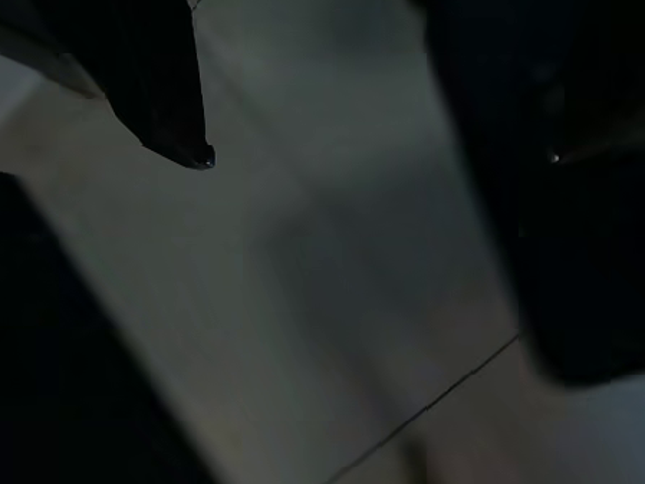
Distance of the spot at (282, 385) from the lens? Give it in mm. It's roughly 844 millimeters from the lens.
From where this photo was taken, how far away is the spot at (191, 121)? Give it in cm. I'd say 10.2 centimeters.
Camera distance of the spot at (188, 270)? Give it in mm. Approximately 861 millimeters.
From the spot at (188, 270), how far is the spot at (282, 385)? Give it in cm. I'd say 21.4 centimeters.
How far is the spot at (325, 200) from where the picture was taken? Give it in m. Somewhere near 0.830 meters.
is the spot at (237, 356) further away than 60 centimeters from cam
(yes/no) yes
